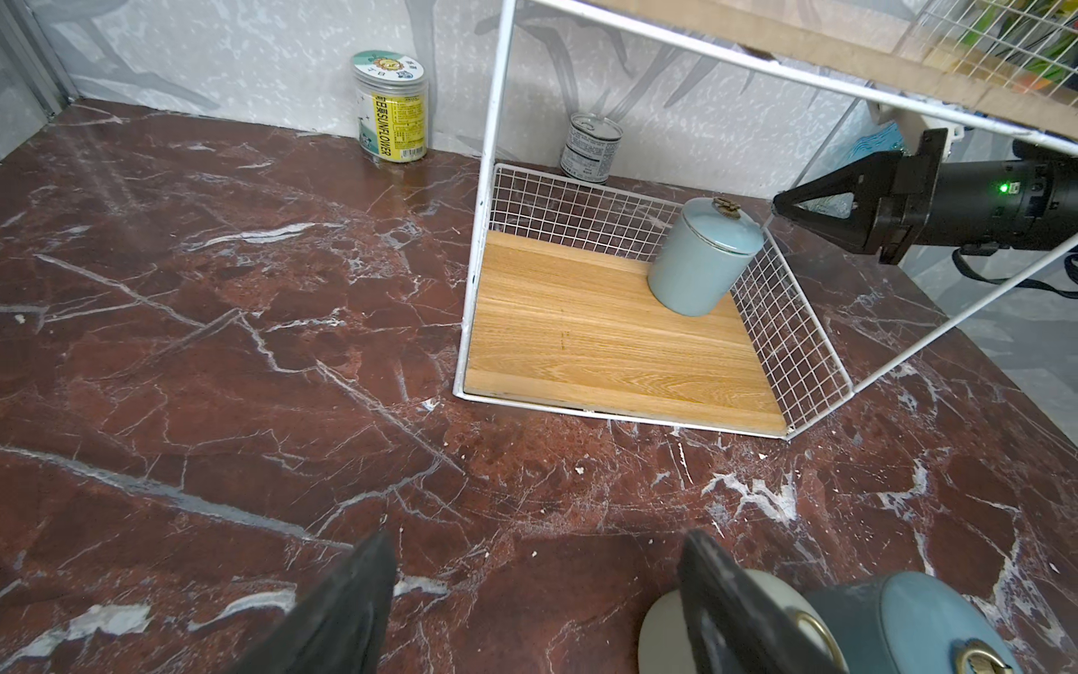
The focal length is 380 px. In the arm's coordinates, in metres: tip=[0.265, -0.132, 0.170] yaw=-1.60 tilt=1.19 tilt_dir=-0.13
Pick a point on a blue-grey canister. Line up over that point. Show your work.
Blue-grey canister: pixel (713, 244)
Where the gripper would land: (468, 623)
Error right in the image ≈ 0.183 m
Error up in the image ≈ 0.258 m
Image right, in the arm's axes = (cos(yaw), sin(yaw)) = (cos(-1.60), sin(-1.60)) = (-0.029, -1.000)
Image up, in the arm's axes = (-sin(yaw), cos(yaw)) = (1.000, -0.029)
Move = error right × image right + error up × image up = 0.183 × (-0.029, -1.000) + 0.258 × (1.000, -0.029) = (0.253, -0.190) m
New position = tip + move = (0.265, -0.132) + (0.253, -0.190) = (0.518, -0.322) m
Distance to move = √(0.253² + (-0.190)²) = 0.316 m
Lined up already (within 0.02 m)? 0.316 ≥ 0.02, so no
